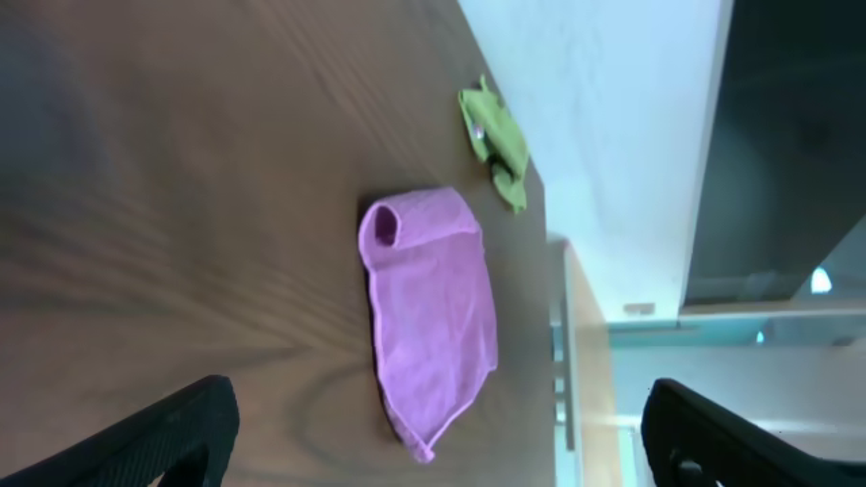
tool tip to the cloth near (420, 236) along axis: 11in.
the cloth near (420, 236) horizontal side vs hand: Left.
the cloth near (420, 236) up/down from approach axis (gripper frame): Down 3in.
